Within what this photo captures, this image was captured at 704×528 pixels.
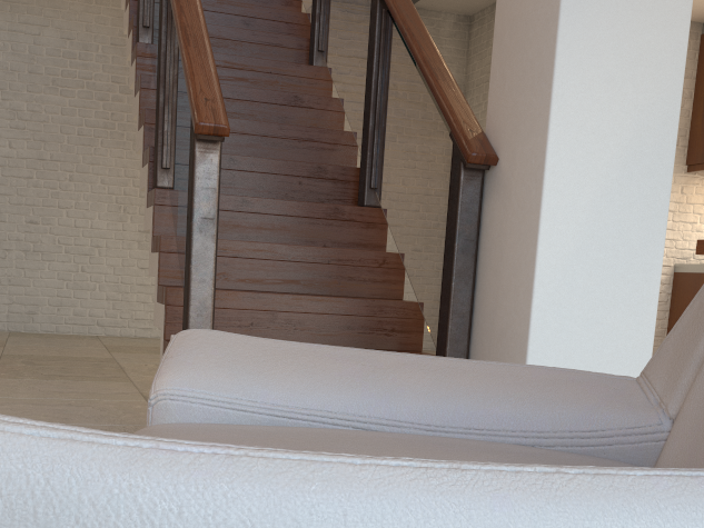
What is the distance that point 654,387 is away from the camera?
3.87 ft

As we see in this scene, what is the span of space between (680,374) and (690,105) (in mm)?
7557

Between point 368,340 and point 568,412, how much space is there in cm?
256

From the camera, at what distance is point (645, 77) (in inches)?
122

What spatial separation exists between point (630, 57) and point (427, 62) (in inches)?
34.4

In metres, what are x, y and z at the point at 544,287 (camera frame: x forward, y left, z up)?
(3.00, -0.59, -0.07)

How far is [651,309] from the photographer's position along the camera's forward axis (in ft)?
10.2

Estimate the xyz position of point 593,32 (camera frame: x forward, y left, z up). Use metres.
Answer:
(3.04, -0.71, 0.67)

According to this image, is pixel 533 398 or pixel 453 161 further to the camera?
pixel 453 161

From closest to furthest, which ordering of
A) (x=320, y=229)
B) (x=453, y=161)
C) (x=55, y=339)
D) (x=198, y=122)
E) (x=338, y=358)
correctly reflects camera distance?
(x=338, y=358), (x=198, y=122), (x=453, y=161), (x=320, y=229), (x=55, y=339)

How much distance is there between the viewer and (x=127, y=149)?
27.4ft

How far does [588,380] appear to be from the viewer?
123 centimetres

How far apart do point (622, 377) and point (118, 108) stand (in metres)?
7.58

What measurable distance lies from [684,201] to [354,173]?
181 inches

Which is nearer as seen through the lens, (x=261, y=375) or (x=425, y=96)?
(x=261, y=375)

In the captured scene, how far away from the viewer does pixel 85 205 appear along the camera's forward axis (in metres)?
8.24

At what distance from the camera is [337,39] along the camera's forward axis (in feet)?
16.4

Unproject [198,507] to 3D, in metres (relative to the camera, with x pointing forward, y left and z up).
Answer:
(0.41, 0.07, -0.11)

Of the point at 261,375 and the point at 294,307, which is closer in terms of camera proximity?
the point at 261,375

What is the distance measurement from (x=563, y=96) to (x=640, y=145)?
0.99 ft

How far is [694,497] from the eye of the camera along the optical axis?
477 millimetres

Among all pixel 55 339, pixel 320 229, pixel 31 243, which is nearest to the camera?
pixel 320 229

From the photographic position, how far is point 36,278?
8.12 metres
